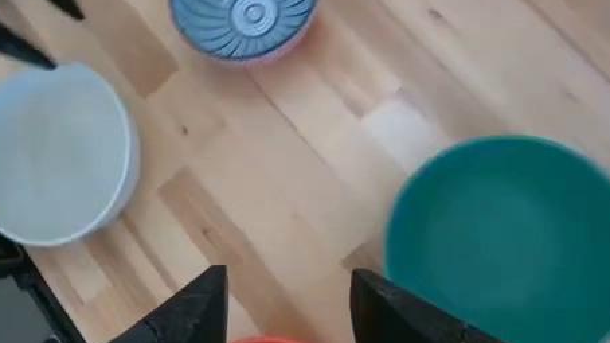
Is the white bowl seen at (53, 137) neither right of the centre nor in the exact middle of the photo?
yes
If a grasp were aimed at the exact centre of this view, on which side of the white bowl seen at (53, 137) would the gripper close, right or left?
right
